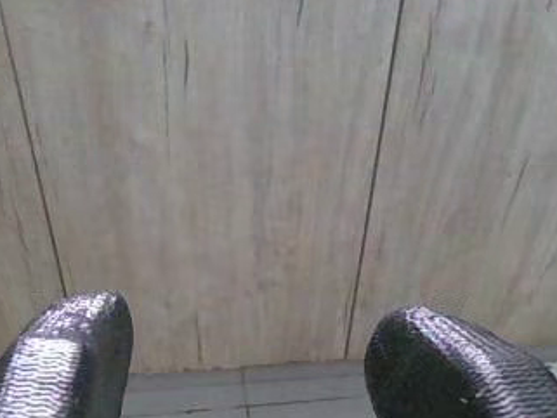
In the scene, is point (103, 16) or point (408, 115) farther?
point (408, 115)

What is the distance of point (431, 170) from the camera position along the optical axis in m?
0.82

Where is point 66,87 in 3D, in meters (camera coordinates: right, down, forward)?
(-0.206, -0.117, 0.680)

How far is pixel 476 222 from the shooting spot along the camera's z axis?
88.9 centimetres

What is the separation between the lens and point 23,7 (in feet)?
2.05

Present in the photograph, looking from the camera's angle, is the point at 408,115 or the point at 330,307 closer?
the point at 408,115

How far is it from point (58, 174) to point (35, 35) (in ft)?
0.51

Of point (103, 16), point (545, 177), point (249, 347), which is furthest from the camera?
point (249, 347)

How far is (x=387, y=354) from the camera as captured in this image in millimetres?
98

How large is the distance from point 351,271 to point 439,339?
32.29 inches

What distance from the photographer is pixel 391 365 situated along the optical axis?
9.7 centimetres

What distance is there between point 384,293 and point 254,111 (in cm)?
33.2

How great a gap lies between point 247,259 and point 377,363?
76.1 centimetres

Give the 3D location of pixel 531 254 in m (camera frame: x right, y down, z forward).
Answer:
(0.320, 0.060, 0.943)

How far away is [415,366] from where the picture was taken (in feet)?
0.29

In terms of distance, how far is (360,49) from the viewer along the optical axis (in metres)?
0.71

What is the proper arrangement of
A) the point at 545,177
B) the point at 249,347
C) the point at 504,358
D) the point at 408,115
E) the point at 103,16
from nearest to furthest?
the point at 504,358 → the point at 103,16 → the point at 408,115 → the point at 545,177 → the point at 249,347

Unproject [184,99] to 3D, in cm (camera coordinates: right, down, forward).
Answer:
(-9.5, -10.8, 71.1)

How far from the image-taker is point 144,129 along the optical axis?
2.377ft

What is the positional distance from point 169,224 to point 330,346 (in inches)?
12.41

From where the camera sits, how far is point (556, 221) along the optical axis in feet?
3.00

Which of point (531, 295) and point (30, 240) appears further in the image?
point (531, 295)

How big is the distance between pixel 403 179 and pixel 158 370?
42.0 cm
